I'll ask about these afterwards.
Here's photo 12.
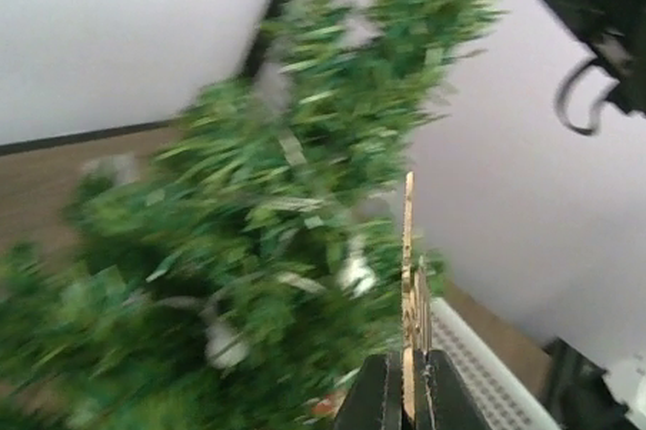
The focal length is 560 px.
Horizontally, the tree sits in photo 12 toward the left.
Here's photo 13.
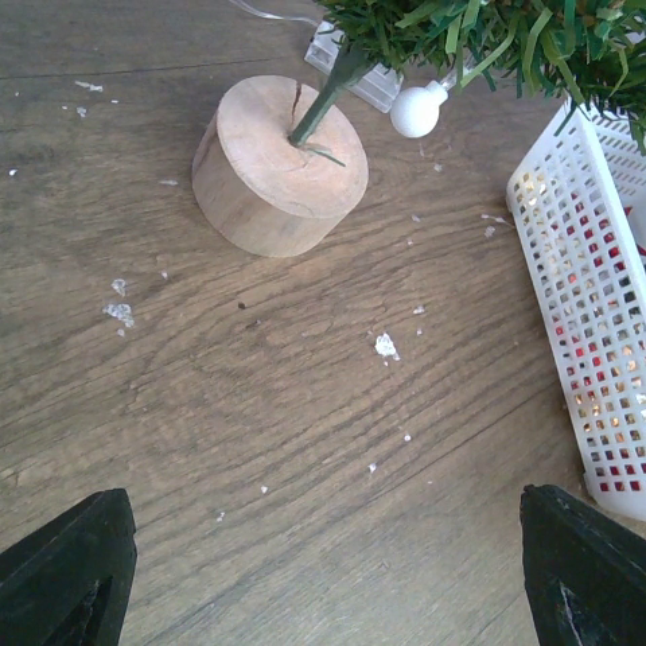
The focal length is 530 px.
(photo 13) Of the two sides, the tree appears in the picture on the right.
